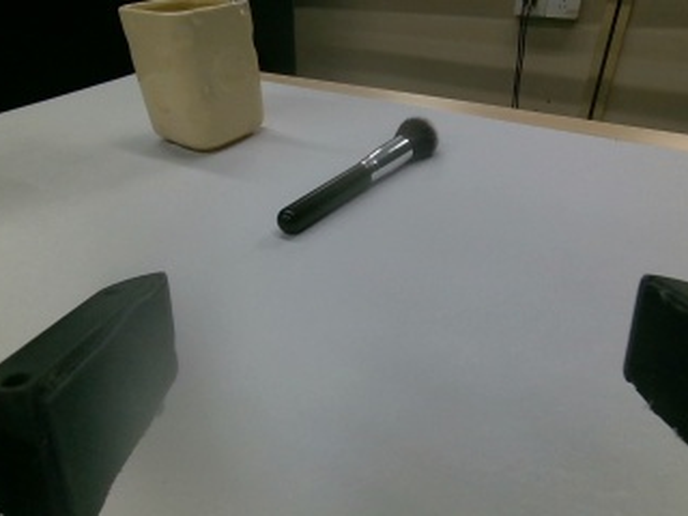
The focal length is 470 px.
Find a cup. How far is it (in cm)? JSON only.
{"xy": [188, 35], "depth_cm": 33.9}
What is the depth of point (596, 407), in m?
0.18
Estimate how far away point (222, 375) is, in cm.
20.2
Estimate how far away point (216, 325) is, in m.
0.23
